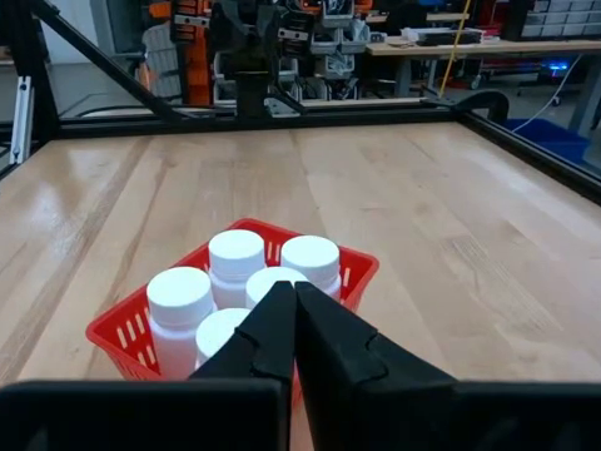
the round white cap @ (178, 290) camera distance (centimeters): 22
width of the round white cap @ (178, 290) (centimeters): 3
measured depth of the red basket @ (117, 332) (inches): 9
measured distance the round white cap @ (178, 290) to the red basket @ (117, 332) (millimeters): 48
